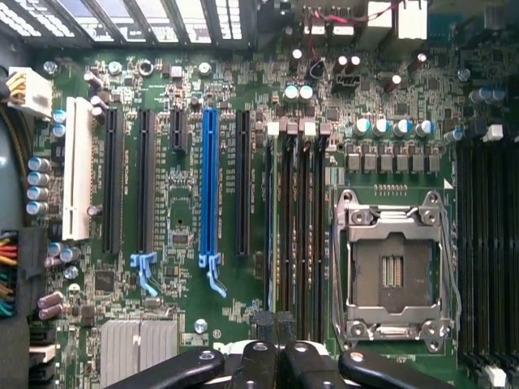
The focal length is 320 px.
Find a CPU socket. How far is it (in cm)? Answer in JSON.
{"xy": [395, 299], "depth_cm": 20.2}
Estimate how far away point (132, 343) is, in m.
0.193
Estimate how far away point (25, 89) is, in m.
0.183
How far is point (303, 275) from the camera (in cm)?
20.2
